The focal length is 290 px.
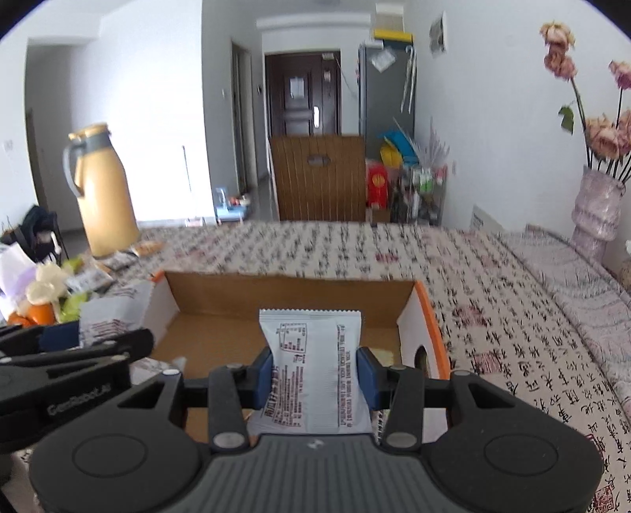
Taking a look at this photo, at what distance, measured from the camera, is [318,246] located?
565 mm

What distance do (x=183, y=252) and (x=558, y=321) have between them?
2.303ft

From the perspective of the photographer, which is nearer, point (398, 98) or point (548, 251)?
point (548, 251)

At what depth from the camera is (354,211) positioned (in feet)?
3.957

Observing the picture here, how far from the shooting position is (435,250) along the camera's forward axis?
54.6 centimetres

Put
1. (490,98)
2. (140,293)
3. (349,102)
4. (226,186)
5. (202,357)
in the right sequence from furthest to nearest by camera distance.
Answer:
(349,102)
(226,186)
(490,98)
(202,357)
(140,293)

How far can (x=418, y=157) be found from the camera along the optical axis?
88.77 inches

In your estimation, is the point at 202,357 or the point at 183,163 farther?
the point at 183,163

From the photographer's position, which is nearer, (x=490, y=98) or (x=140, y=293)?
(x=140, y=293)

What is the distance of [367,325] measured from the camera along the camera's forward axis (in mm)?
360

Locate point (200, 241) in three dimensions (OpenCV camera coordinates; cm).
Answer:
(-25.3, -9.4, 59.9)

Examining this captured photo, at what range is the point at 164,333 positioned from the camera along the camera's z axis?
1.145 ft

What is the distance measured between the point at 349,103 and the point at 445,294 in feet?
14.693

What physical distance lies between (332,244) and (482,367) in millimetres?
364

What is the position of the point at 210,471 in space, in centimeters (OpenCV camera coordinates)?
(-2.0, 3.5, 4.5)

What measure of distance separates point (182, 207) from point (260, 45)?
303.1 centimetres

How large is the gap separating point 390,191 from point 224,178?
189.3cm

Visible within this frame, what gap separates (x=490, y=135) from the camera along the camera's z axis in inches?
44.28

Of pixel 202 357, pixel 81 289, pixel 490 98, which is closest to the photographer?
pixel 202 357

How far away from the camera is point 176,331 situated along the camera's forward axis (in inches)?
13.93

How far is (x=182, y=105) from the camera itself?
2.138 m

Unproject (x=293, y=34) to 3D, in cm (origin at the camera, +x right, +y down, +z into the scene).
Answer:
(-34.8, -381.5, 324.6)

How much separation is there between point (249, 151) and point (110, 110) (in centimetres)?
196.0
